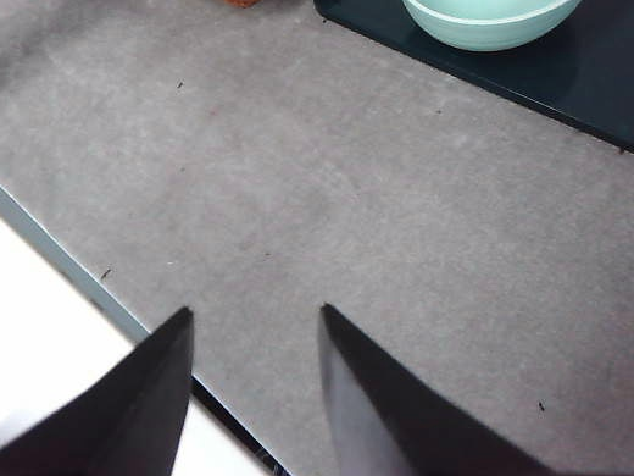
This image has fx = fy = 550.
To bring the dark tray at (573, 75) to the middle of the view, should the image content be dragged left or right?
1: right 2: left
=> 2
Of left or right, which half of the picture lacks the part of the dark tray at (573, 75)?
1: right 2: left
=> 2
